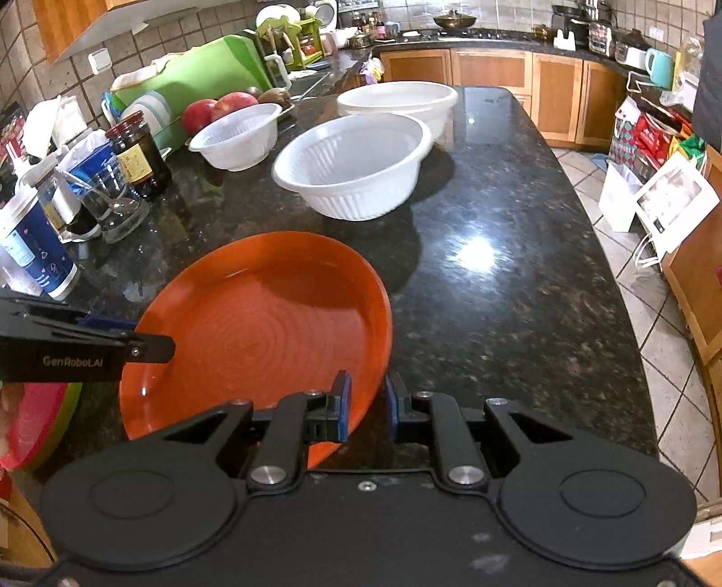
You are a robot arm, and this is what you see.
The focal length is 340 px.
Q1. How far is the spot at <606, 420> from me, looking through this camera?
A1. 0.142 m

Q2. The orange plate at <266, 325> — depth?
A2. 0.197 m

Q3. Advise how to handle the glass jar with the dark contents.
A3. Grip it gently but firmly around its sides and keep it upright, since glass can break if dropped.

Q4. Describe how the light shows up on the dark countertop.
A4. A bright, glaring reflection

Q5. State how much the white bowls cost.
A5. Can't tell from the photo

